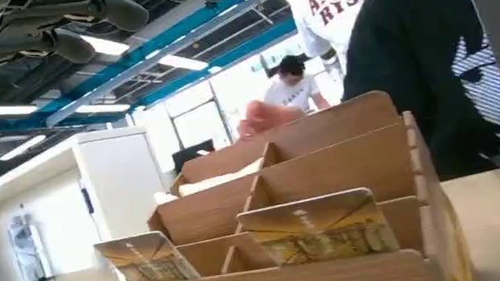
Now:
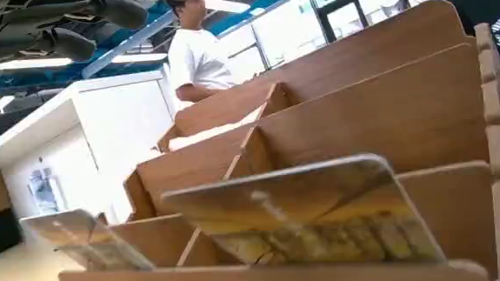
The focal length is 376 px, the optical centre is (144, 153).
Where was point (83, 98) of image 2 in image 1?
[83, 149]
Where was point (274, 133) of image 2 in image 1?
[273, 180]
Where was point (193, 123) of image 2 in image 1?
[198, 173]
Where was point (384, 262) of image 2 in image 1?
[367, 253]
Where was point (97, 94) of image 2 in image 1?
[96, 145]
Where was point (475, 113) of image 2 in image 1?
[407, 168]
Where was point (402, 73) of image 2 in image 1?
[360, 140]
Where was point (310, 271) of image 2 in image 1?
[321, 265]
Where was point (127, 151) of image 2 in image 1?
[119, 197]
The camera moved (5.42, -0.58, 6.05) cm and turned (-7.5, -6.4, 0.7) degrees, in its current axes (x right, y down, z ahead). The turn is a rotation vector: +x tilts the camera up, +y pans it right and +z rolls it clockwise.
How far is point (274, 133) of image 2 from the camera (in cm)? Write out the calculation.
Same point in image 1: (273, 180)
Lens distortion: small
Without the rotation = (273, 180) rotated by (7.5, 6.4, -0.7) degrees = (322, 129)
Parallax in x = 322 - 274 = 48 px
Pixels from centre = 322 - 144 = 178 px
Depth = (focal length * move right - pixels from centre * move ahead) / parallax = (376 * 5.42 - 178 * 6.05) / 48 = (2037.92 - 1076.9) / 48 = 961.02 / 48 = 20.0 cm
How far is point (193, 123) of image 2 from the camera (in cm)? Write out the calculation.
Same point in image 1: (198, 173)
Lens distortion: small
Without the rotation = (198, 173) rotated by (7.5, 6.4, -0.7) degrees = (242, 123)
Parallax in x = 242 - 193 = 49 px
Pixels from centre = 242 - 144 = 98 px
Depth = (focal length * move right - pixels from centre * move ahead) / parallax = (376 * 5.42 - 98 * 6.05) / 49 = (2037.92 - 592.9) / 49 = 1445.02 / 49 = 29.5 cm
